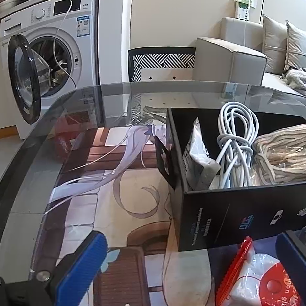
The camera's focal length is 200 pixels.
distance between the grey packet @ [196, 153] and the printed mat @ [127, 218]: 4 inches
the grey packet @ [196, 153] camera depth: 7 inches
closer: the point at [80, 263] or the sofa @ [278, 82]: the point at [80, 263]
